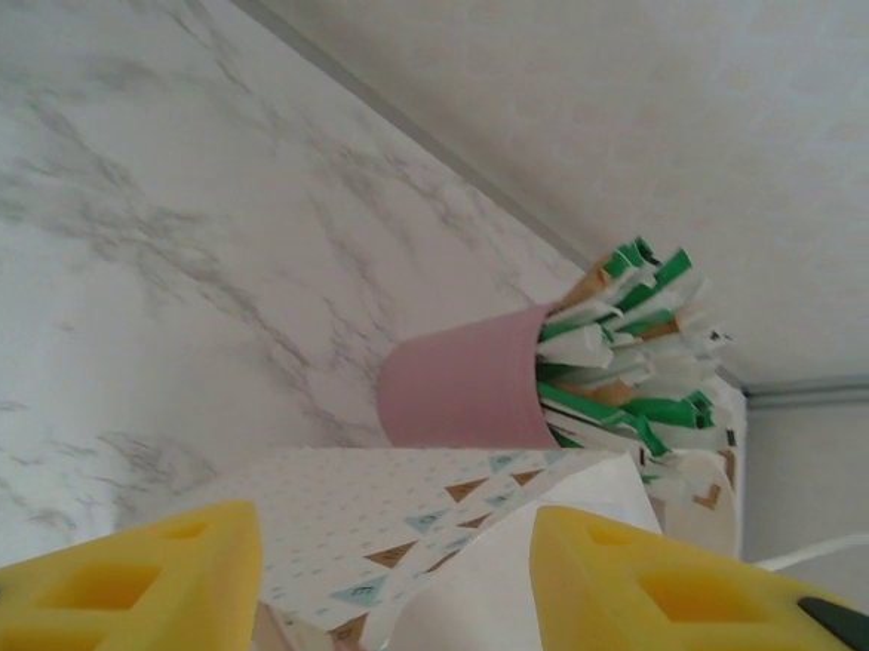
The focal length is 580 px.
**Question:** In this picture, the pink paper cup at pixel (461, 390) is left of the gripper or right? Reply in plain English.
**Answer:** The side of the gripper that the pink paper cup at pixel (461, 390) is on is the right.

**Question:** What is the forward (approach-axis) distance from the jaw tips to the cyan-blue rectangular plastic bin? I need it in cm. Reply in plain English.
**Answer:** This photo doesn't show any cyan-blue rectangular plastic bin.

